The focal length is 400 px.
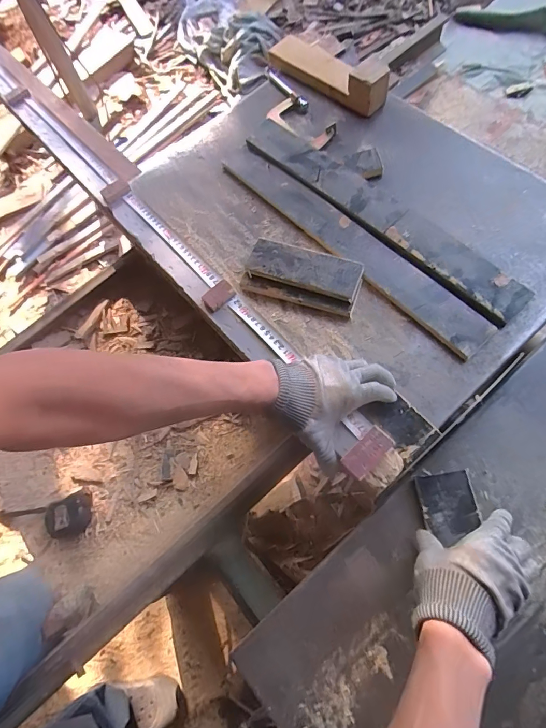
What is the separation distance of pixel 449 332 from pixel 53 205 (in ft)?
5.61

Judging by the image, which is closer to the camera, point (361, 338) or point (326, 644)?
point (326, 644)

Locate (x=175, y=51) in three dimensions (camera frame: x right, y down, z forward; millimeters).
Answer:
(-478, -1542, 1967)

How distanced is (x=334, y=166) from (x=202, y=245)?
0.27 metres

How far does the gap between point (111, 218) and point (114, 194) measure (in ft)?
0.14

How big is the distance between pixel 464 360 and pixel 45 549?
691 millimetres

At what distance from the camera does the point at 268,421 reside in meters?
0.62

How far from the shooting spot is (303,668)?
0.46 meters

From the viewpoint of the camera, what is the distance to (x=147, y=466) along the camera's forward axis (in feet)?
2.11

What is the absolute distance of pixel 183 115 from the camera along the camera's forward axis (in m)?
1.83

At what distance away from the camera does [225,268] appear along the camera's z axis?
68.3 cm

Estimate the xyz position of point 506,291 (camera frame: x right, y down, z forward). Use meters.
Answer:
(0.332, -0.102, 0.566)

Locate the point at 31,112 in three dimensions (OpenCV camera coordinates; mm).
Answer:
(-489, -510, 808)

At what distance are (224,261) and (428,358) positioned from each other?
1.208 ft

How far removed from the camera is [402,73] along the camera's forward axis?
0.89 metres

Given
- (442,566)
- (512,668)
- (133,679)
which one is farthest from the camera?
(133,679)

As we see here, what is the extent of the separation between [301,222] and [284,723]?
2.215 ft

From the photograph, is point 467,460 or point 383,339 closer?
point 467,460

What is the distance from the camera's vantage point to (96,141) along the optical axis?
0.82 metres

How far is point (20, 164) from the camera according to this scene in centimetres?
178.6

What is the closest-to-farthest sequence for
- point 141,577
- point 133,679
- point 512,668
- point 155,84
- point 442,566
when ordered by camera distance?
point 442,566, point 512,668, point 141,577, point 133,679, point 155,84

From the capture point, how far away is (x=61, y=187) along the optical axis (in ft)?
5.57

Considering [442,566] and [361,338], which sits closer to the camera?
[442,566]
